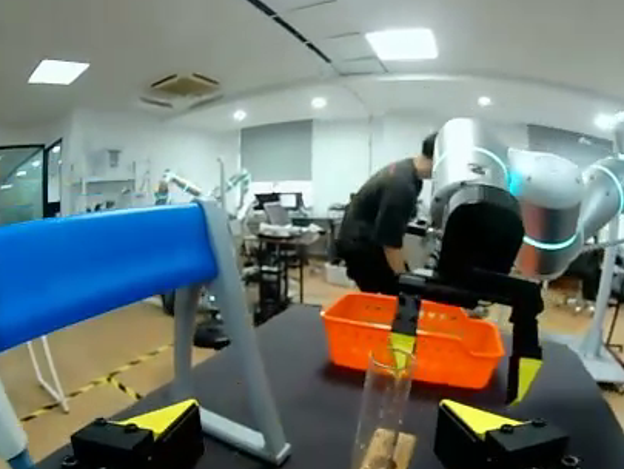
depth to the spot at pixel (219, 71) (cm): 346.6
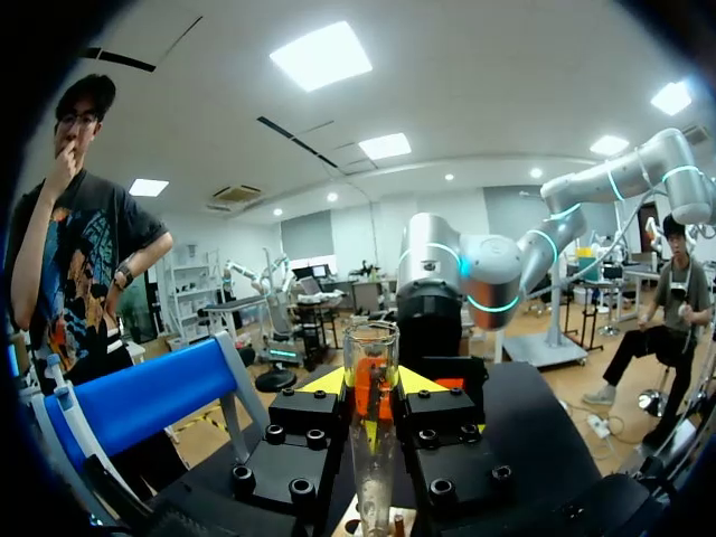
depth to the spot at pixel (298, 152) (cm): 268.3
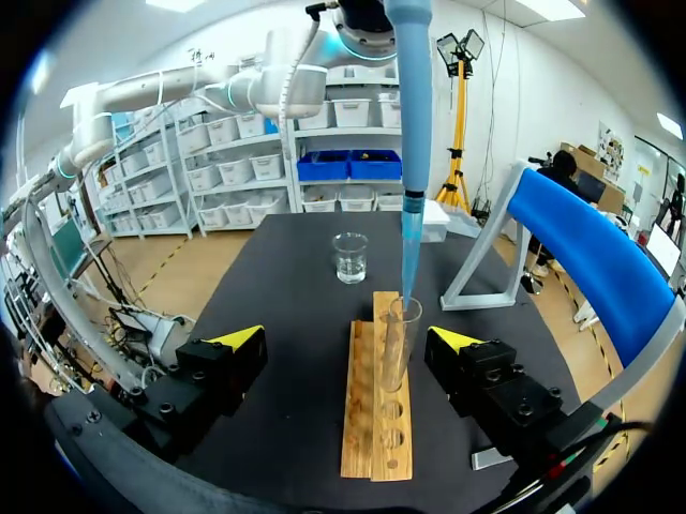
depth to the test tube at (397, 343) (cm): 14.8
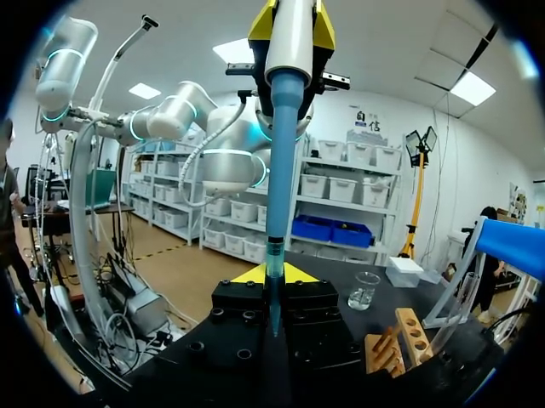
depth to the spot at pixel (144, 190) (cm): 285.8
